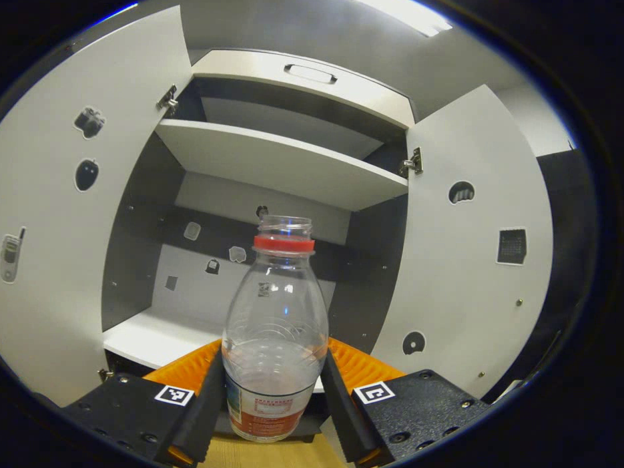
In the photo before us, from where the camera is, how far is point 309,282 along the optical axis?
10.5 cm

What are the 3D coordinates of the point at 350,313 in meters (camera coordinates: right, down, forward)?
(0.094, 0.202, 0.452)

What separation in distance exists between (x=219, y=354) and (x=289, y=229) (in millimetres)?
97

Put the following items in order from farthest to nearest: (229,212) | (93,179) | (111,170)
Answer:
1. (229,212)
2. (111,170)
3. (93,179)

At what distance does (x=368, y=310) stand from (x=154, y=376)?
1.280ft

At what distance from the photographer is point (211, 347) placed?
11.1cm

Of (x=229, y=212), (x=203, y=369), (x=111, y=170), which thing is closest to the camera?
(x=203, y=369)

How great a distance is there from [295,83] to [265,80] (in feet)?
0.190

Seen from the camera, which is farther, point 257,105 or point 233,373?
point 257,105

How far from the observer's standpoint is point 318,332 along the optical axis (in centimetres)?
10.0

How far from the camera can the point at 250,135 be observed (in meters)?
0.291

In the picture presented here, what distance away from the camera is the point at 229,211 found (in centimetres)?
51.8

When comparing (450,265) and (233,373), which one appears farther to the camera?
(450,265)

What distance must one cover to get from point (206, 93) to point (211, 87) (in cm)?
2.8

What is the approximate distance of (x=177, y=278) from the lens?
46.3 centimetres

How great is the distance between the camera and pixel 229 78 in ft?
0.953

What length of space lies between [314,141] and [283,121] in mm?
112

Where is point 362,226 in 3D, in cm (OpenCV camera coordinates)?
(12.7, -2.1, 52.9)

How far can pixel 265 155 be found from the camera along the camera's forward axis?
354 mm

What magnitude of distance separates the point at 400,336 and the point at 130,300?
1.707 feet

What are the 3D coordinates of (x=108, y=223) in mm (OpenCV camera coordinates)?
(-275, -17, 193)

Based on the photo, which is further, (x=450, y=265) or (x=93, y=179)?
(x=450, y=265)

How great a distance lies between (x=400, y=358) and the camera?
0.809 feet
